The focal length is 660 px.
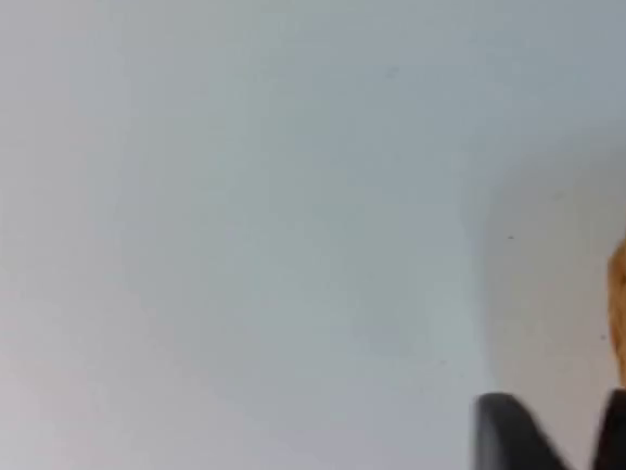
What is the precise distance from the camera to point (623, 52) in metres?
0.270

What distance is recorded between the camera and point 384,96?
0.259 m

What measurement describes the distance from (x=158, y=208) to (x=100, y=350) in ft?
0.184

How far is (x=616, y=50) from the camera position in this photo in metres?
0.270

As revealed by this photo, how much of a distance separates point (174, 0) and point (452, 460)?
211 millimetres

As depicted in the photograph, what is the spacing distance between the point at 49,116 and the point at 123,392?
0.104 meters

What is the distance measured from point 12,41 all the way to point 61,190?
0.183 feet

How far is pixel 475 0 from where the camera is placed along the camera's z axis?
0.870ft

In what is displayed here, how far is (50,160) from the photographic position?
0.245m

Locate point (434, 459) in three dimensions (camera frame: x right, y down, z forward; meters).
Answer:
(0.017, 0.031, 0.092)

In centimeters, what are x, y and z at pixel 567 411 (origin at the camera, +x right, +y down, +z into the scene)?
(10.1, 7.0, 26.3)

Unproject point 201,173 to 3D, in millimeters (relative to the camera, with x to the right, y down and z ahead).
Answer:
(-42, -23, 251)

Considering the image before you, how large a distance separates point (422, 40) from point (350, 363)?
128 millimetres

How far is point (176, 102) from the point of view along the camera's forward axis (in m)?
0.251

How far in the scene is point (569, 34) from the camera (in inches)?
10.56

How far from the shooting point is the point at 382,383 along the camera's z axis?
0.845 feet

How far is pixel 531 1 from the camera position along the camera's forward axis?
26.7cm

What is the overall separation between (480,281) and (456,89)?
0.076m
